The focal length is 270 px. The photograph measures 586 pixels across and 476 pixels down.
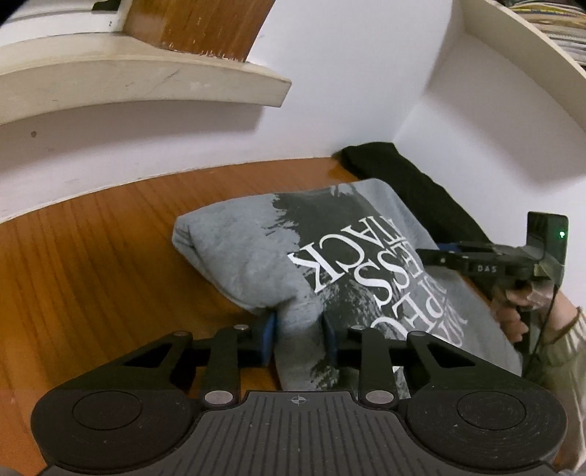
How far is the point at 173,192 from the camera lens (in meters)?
0.230

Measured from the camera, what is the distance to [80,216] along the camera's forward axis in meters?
0.163

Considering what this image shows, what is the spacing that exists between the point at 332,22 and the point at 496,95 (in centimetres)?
45.5

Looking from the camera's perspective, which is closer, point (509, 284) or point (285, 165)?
point (509, 284)

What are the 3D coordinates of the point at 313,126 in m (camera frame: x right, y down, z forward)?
(0.020, -0.163, 0.335)

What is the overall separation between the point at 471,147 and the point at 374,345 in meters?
0.590

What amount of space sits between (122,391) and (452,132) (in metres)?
0.655

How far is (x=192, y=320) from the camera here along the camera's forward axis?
15.9cm

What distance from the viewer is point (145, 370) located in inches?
2.52

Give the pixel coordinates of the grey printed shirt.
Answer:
(329,256)

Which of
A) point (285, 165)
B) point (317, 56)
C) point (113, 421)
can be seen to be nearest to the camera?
point (113, 421)

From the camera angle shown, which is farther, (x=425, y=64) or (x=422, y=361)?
(x=425, y=64)

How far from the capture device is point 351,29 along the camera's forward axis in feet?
0.744

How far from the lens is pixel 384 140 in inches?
20.98

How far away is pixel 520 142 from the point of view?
1.350 feet

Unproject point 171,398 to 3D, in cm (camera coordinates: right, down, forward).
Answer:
(-3.1, 3.6, 5.4)

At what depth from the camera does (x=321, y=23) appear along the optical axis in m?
0.198

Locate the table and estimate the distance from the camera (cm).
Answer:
(91,264), 14.6 cm

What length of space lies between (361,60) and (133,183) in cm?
30.2
